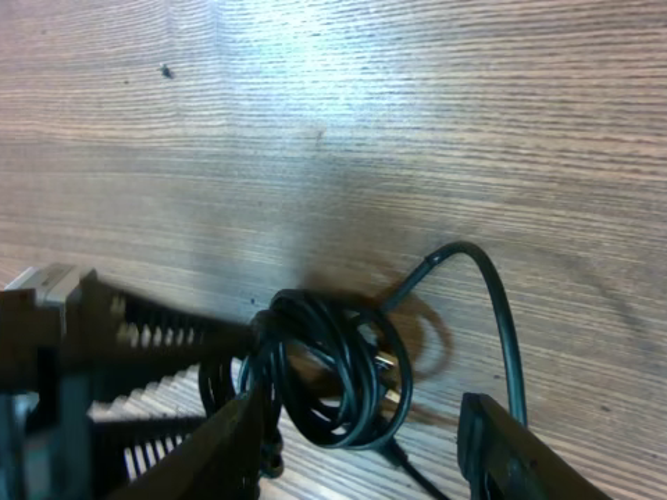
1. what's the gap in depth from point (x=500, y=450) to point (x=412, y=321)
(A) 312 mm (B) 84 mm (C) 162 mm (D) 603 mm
C
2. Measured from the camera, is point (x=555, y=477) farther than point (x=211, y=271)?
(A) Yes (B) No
B
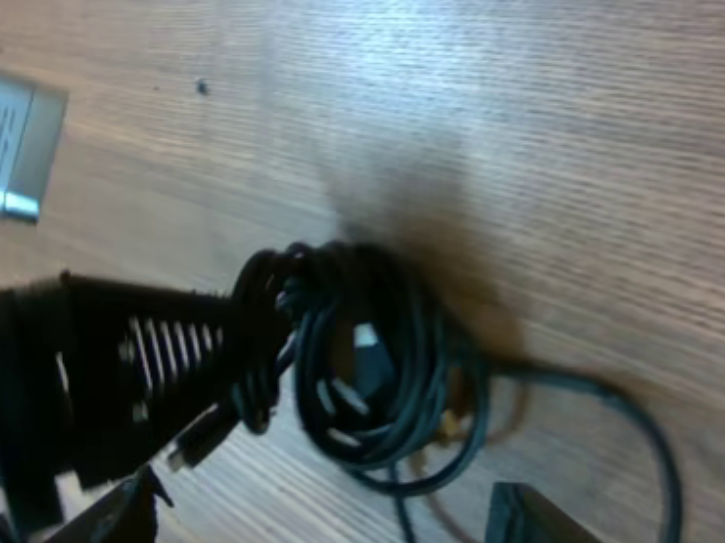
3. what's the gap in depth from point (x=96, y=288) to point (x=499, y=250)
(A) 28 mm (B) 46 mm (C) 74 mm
B
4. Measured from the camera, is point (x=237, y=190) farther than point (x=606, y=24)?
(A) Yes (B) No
A
